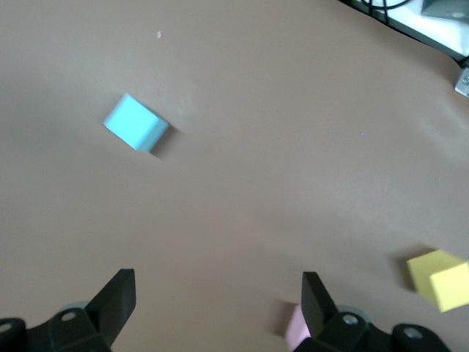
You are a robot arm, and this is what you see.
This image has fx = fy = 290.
Question: After a 14 centimeters push forward along its pointing axis, is the end effector still shy of the teal block at (135, 123)?
1. No
2. Yes
Answer: 2

Question: What's the planar correction from the current tool axis to the teal block at (135, 123)?
1. right 14.0 centimeters, then up 12.2 centimeters
2. right 14.0 centimeters, then down 12.2 centimeters
3. left 14.0 centimeters, then down 12.2 centimeters
4. left 14.0 centimeters, then up 12.2 centimeters
Answer: 4

